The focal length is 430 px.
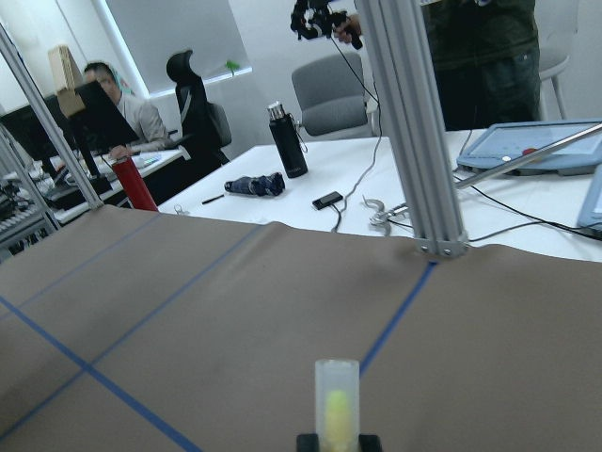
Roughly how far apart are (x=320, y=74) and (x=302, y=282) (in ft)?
7.377

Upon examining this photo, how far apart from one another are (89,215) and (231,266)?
2.828 ft

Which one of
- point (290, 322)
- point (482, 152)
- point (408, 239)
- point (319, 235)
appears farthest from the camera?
point (482, 152)

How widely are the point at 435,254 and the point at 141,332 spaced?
0.469 m

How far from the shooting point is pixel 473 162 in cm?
98.8

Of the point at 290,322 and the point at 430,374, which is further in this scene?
the point at 290,322

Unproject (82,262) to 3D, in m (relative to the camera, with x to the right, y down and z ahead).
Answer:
(-0.535, 0.093, 1.061)

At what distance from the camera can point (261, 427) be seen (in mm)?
452

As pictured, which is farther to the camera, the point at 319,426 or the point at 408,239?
the point at 408,239

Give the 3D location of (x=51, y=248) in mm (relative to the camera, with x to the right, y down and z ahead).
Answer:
(-720, 69, 1248)

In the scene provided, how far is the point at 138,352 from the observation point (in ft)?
2.112

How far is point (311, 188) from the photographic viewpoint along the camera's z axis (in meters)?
1.241

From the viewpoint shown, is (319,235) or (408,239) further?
(319,235)

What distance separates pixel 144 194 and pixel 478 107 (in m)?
1.103

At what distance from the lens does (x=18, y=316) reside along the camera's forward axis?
2.965 ft

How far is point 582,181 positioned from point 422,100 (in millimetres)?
529

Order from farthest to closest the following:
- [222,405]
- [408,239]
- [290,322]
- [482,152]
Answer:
[482,152] → [408,239] → [290,322] → [222,405]

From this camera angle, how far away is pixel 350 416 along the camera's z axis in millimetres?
149

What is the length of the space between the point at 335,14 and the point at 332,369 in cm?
122.7

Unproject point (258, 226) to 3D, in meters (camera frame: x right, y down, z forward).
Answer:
(-0.089, 0.004, 0.899)

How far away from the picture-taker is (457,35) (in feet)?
4.378

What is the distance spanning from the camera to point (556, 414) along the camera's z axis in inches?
14.24

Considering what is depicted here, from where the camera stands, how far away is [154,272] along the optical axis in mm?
870
